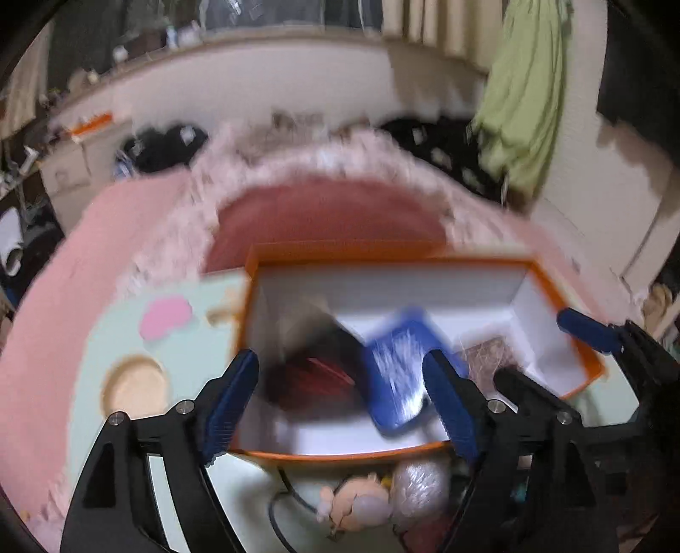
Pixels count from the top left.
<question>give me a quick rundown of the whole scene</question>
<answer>An open box with an orange rim and white inside sits on a pale green surface, holding a blue item, a dark reddish one and a brownish one. Behind it is a bed with pink bedding, with curtains and a light green cloth hanging near the back wall. Black gripper fingers with blue pads reach in from the bottom and right.</answer>
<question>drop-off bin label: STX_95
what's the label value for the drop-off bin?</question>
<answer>STX_95</answer>
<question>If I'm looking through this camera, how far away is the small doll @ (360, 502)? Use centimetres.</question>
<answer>9.3 cm</answer>
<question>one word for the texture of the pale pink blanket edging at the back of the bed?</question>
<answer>Fluffy</answer>
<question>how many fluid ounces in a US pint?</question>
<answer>16 fluid ounces</answer>
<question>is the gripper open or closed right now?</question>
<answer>Open</answer>
